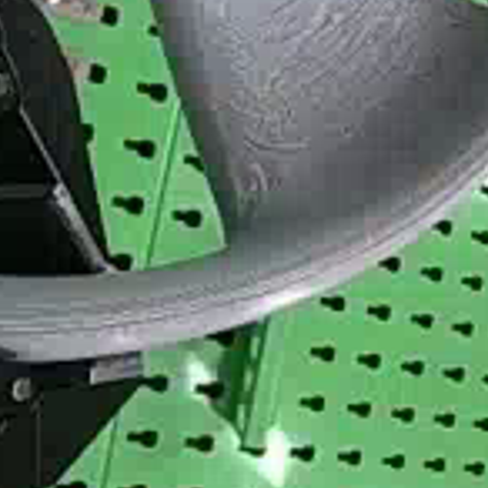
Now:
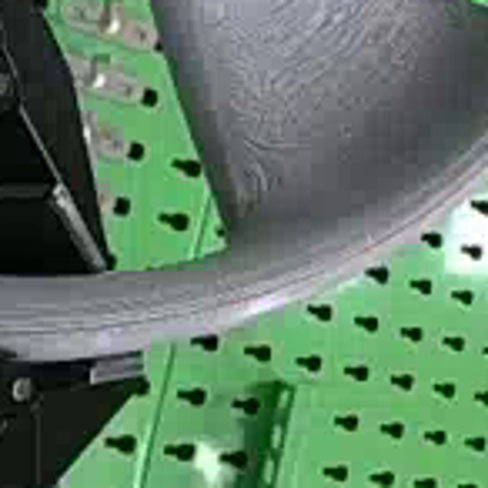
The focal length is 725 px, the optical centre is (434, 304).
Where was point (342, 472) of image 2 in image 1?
[329, 355]
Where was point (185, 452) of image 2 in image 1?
hidden
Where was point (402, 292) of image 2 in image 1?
hidden
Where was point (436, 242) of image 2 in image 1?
hidden
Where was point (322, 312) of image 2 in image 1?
hidden
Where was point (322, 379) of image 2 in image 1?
hidden
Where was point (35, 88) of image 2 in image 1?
on the gripper
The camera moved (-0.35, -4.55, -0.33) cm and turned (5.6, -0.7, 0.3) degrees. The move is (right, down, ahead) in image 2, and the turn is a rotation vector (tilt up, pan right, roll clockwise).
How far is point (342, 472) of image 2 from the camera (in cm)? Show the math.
Match in image 1: (329, 355)
Lens distortion: small
Without the rotation = (329, 355) rotated by (-5.6, 0.7, -0.3) degrees = (337, 427)
Shift in y = 427 - 472 = -45 px
Pixels from centre = 427 - 304 = 123 px
Depth = (focal length * move down - pixels from centre * move ahead) / shift = (725 * (-4.55) - 123 * (-0.33)) / (-45) = (-3298.75 - (-40.59)) / (-45) = -3258.16 / (-45) = 72.4 cm
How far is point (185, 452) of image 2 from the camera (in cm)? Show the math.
Match in image 1: hidden, so can't triangulate
Depth by eye: about 65.3 cm
